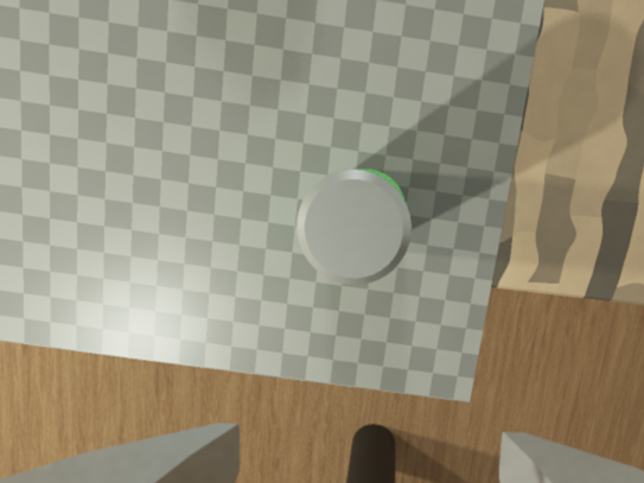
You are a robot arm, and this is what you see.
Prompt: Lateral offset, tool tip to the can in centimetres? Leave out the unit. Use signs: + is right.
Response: -1.2

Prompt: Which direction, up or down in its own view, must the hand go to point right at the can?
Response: up

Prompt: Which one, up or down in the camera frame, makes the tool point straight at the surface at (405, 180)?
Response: up

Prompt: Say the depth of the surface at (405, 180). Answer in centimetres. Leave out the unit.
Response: 39.5

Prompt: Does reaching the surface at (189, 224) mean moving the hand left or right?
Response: left

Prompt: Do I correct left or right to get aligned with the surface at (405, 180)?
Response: right

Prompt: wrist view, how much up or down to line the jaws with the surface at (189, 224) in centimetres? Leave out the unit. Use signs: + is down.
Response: -3.8

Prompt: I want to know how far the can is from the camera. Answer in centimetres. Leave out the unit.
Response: 26.9

